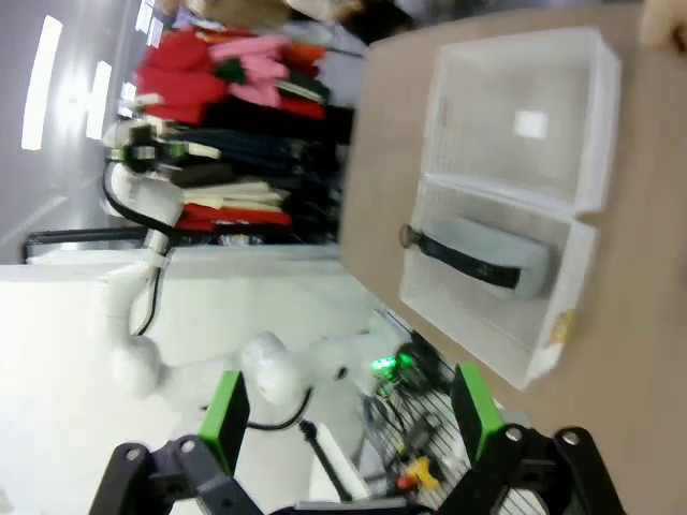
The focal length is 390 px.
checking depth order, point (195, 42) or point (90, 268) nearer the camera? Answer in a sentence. In the depth comparison of point (195, 42) and point (90, 268), the closer one is point (195, 42).
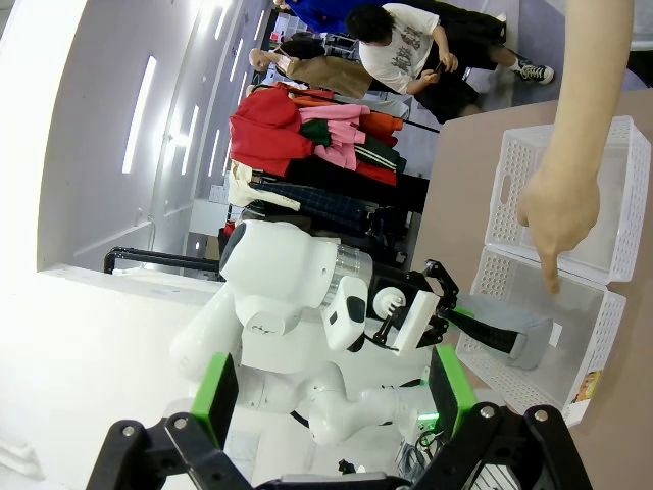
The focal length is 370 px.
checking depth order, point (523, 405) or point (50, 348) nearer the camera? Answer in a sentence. In the depth comparison of point (523, 405) and point (50, 348), the closer one is point (523, 405).
